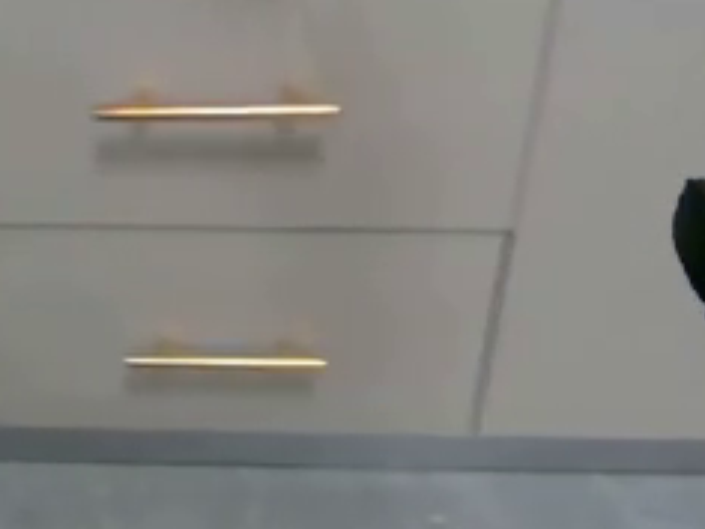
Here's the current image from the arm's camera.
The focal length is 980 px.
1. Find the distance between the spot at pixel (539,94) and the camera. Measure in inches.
Around 24.6 in.
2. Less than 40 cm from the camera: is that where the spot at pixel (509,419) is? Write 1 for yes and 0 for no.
0
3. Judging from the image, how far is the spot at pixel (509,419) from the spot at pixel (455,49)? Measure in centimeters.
Just about 33.6 cm.
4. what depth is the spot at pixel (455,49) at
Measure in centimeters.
Looks like 60.0 cm.
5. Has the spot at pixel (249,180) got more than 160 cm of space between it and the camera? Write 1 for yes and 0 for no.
0
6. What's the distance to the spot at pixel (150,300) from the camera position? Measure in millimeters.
Roughly 713 mm from the viewpoint.
